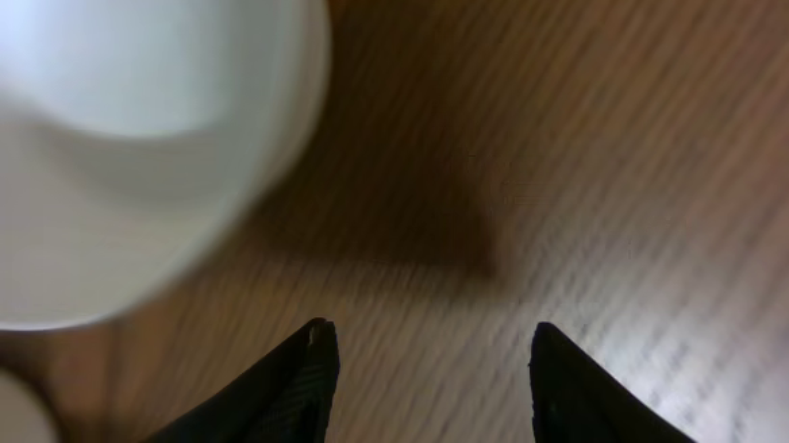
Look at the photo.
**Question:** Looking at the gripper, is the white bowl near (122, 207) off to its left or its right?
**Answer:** Should be left.

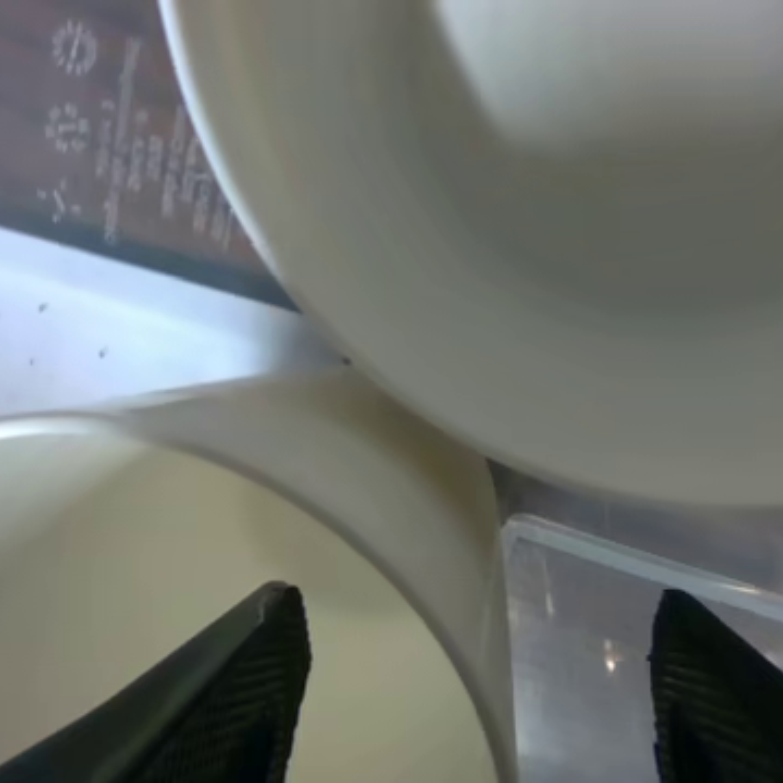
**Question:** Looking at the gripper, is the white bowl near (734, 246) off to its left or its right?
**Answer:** Should be right.

